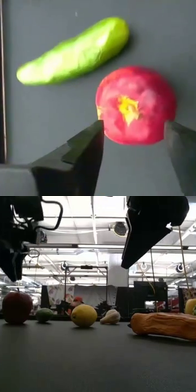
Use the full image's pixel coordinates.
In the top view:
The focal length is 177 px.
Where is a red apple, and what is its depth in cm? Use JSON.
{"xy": [134, 106], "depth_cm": 14.4}
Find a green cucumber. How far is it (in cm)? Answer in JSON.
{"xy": [75, 52], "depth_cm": 19.6}
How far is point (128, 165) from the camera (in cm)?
24.6
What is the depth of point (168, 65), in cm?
20.8
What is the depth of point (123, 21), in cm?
18.7
